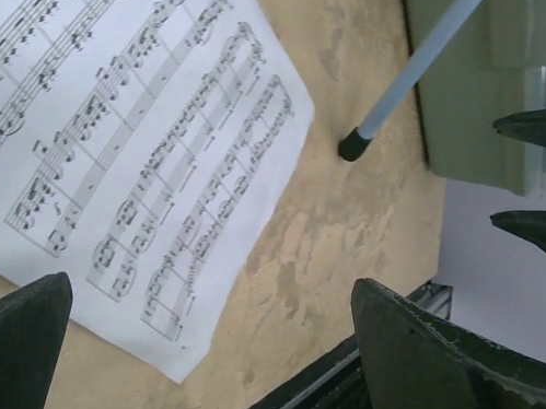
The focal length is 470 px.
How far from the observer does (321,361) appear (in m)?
0.42

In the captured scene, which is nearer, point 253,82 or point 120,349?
point 120,349

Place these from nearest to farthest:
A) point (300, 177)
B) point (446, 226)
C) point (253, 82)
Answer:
point (253, 82) < point (300, 177) < point (446, 226)

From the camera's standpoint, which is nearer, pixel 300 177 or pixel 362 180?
pixel 300 177

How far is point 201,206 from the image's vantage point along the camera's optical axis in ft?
0.87

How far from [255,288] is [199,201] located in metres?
0.09

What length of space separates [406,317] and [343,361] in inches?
14.51

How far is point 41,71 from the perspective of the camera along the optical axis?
0.18 metres

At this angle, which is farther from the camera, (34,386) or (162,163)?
(162,163)

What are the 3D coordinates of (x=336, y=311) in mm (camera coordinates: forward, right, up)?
(431, 56, -96)

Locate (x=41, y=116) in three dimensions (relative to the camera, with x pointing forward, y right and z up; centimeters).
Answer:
(18.0, -9.2, 3.5)

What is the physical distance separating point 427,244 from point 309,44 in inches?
15.06

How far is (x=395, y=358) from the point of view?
0.11m

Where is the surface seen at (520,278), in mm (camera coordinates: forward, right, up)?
(698, 350, -105)

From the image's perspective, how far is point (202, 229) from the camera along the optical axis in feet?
0.88

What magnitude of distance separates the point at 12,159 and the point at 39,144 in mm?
13

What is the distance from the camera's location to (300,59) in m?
0.33

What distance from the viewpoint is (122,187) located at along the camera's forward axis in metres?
0.22

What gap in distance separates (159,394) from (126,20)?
7.61 inches

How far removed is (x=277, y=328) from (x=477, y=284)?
48.8 cm

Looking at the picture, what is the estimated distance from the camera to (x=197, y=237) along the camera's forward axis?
0.869 feet

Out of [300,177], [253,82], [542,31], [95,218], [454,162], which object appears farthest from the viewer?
[454,162]

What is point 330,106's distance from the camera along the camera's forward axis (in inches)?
14.92
